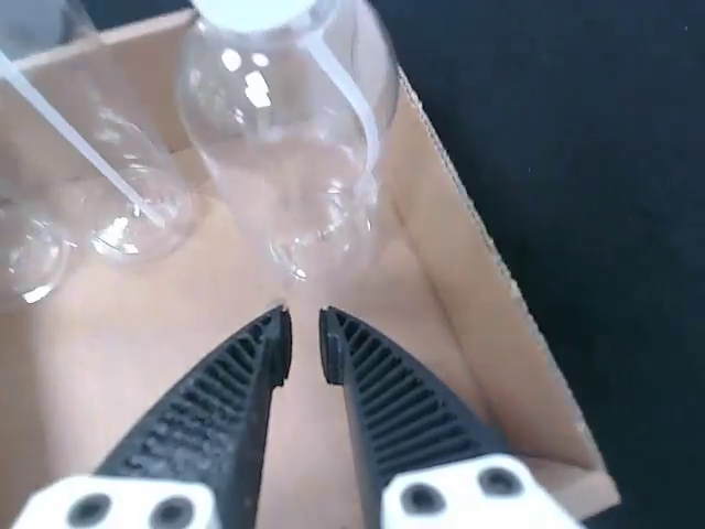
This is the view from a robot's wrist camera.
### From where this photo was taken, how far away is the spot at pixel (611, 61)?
Estimated at 19.9 centimetres.

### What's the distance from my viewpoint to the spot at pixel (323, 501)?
Maybe 14.6 centimetres.

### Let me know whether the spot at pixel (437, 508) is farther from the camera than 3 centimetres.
yep

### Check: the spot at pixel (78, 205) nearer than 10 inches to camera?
yep

